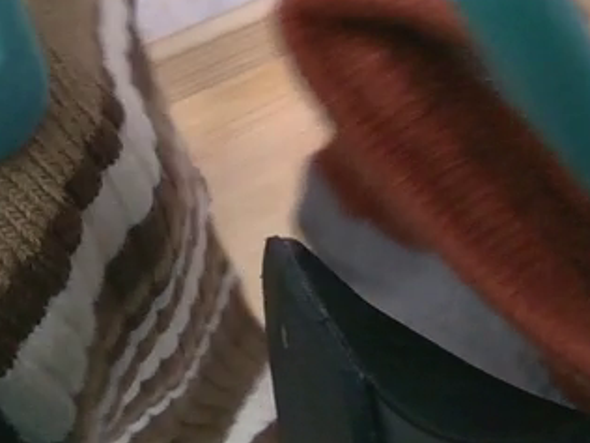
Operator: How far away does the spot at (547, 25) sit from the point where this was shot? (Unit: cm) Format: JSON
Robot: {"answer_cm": 8.0}
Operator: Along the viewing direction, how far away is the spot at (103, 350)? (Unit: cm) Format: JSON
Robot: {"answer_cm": 11.1}
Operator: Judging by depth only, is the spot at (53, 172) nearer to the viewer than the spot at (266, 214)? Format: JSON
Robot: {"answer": true}
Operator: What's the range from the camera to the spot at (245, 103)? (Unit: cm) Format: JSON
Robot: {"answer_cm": 51.3}
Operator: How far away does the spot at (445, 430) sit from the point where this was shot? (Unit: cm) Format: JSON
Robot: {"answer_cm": 6.5}
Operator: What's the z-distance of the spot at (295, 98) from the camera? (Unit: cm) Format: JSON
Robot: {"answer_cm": 51.6}
